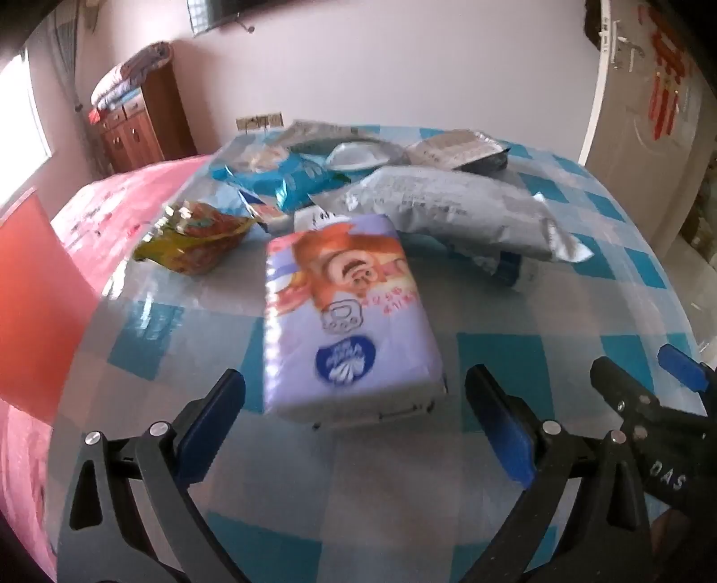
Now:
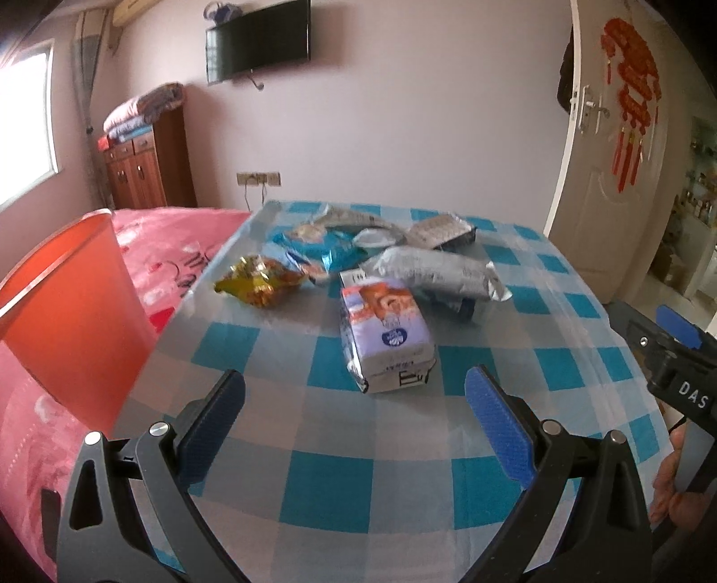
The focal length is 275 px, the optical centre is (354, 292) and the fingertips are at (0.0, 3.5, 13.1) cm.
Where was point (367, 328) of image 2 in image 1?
[290, 332]
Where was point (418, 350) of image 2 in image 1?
[397, 398]
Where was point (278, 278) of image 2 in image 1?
[204, 231]
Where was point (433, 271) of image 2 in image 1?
[448, 200]
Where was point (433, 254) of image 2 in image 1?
[449, 174]
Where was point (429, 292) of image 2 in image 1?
[443, 238]
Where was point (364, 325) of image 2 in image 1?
[284, 324]
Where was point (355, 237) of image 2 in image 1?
[328, 158]
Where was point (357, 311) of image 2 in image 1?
[279, 290]
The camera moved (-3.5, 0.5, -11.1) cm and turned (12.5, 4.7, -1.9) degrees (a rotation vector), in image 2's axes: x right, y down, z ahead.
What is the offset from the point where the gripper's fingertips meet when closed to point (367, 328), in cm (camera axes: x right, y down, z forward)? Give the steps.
In image 1: (290, 332)
Lens distortion: small
With the camera's turn undone = (290, 332) rotated by (-12.5, -4.7, 1.9) degrees = (259, 395)
Parallax in x = 259 - 367 = -108 px
Pixels from centre = 259 - 354 = -95 px
Depth = (focal length * move right - pixels from centre * move ahead) / parallax = (275 * (-3.5) - (-95) * (-11.1)) / (-108) = (-962.5 - 1054.5) / (-108) = -2017 / (-108) = 18.7 cm
Right of the camera = (x - centre x) * depth / focal length = (367 - 354) * 18.7 / 275 = 0.9 cm
Down from the camera = (y - centre y) * depth / focal length = (328 - 292) * 18.7 / 275 = 2.4 cm
Offset = (right, down, depth) - fingertips = (0.9, 2.4, 18.7) - (0.0, 3.5, 13.1) = (0.9, -1.1, 5.6) cm
Is that point where the fingertips would close? no
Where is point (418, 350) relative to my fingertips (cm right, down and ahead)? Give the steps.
In image 1: (397, 398)
Lens distortion: small
With the camera's turn undone = (397, 398) rotated by (-12.5, -4.7, 1.9) degrees = (373, 474)
Parallax in y = 474 - 350 = 124 px
Pixels from centre = 474 - 292 = 182 px
Depth = (focal length * move down - pixels from centre * move ahead) / parallax = (275 * 0.5 - 182 * (-11.1)) / 124 = (137.5 - (-2020.2)) / 124 = 2157.7 / 124 = 17.4 cm
Right of the camera: about 4.2 cm
Down from the camera: about 3.8 cm
Offset = (right, down, depth) - fingertips = (4.2, 3.8, 17.4) - (0.0, 3.5, 13.1) = (4.2, 0.3, 4.3) cm
Is that point where the fingertips would close? no
